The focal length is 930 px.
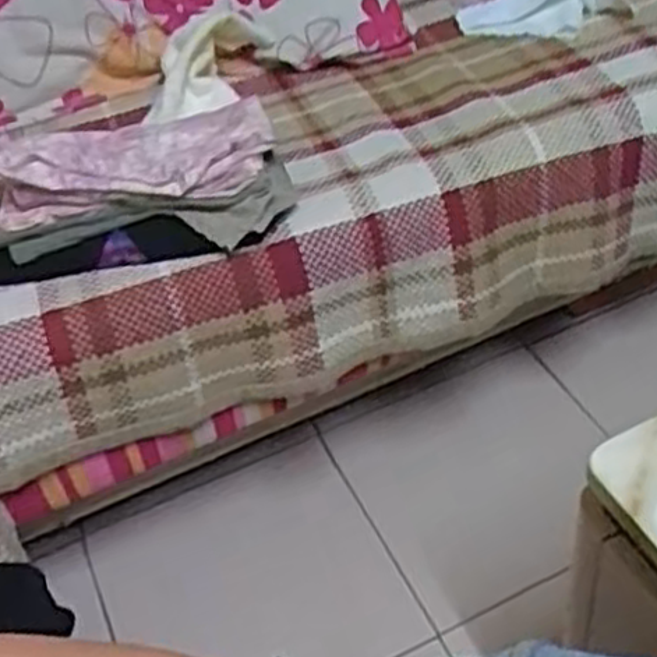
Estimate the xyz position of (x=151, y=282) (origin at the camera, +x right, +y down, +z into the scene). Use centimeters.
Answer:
(-16.1, -4.3, 84.8)

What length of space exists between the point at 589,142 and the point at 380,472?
47.5 centimetres

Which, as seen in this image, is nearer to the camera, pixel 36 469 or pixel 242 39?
pixel 36 469

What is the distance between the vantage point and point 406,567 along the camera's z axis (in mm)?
1092

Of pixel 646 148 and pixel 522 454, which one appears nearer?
pixel 646 148

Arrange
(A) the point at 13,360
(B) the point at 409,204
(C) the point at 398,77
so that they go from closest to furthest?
(A) the point at 13,360 → (B) the point at 409,204 → (C) the point at 398,77

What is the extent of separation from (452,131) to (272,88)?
268mm

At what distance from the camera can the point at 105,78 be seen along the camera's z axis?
1.106 meters

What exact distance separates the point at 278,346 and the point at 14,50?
1.631ft

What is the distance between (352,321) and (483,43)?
0.415 meters

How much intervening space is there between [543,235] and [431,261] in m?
0.136

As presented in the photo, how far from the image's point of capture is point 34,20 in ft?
3.466

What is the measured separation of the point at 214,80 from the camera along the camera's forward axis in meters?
1.047

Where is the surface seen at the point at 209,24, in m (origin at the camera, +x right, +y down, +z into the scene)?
(-0.135, -0.347, 1.042)

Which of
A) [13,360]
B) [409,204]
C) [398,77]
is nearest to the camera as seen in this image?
[13,360]

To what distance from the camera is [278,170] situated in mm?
869

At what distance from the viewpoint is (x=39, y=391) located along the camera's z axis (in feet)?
2.682

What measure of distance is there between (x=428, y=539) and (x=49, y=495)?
1.467 ft

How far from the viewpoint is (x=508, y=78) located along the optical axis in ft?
3.375

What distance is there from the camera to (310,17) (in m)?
1.084

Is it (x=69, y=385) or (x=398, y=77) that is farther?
(x=398, y=77)

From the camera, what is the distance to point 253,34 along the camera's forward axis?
3.552 ft

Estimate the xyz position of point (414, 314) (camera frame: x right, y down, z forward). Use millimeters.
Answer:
(87, -15, 936)
